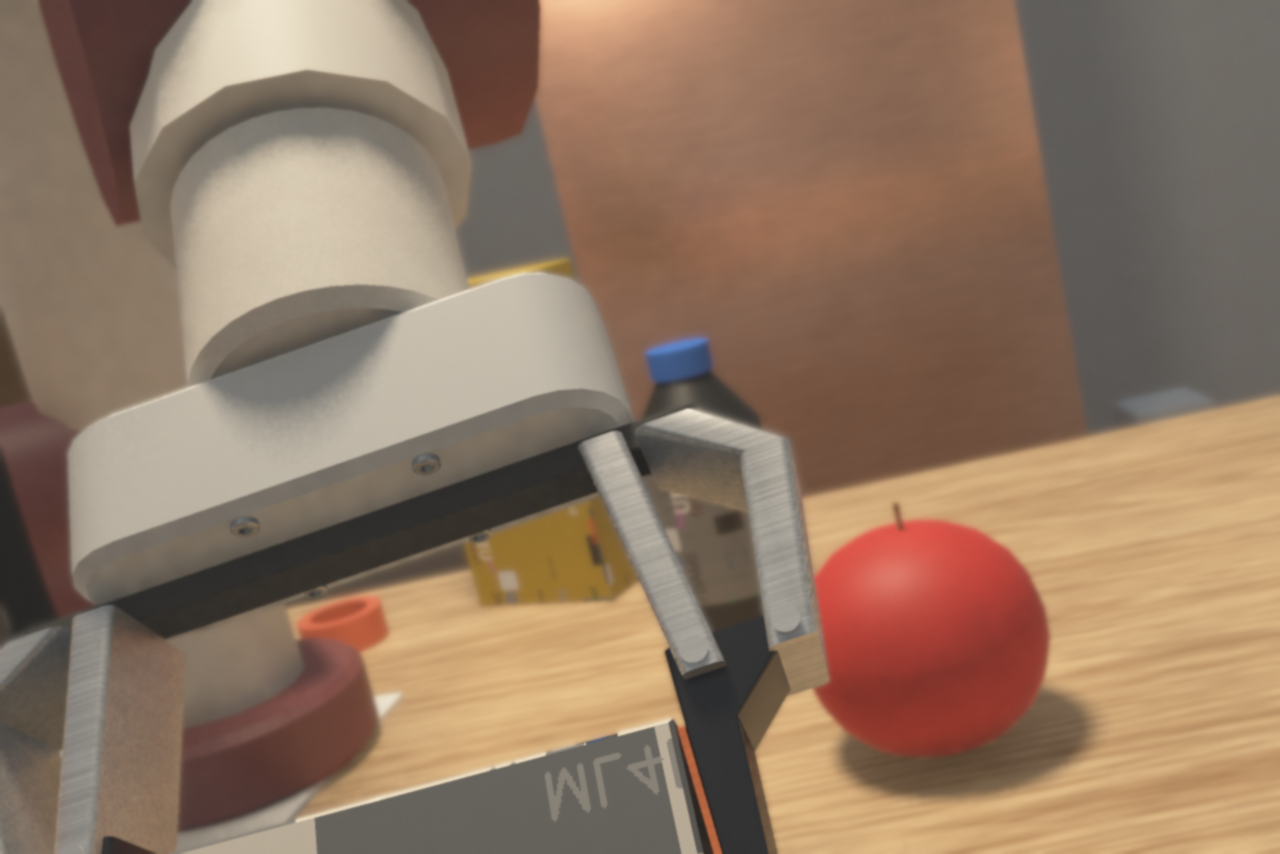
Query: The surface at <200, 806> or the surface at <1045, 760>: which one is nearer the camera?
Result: The surface at <1045, 760>.
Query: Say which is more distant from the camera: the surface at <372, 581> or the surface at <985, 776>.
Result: The surface at <372, 581>.
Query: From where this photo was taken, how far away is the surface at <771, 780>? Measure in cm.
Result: Approximately 45.7 cm.
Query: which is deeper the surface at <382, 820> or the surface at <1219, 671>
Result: The surface at <1219, 671>.
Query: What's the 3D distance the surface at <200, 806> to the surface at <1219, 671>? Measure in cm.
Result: Approximately 38.5 cm.
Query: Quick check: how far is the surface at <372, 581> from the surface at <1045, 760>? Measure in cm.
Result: Approximately 363.1 cm.
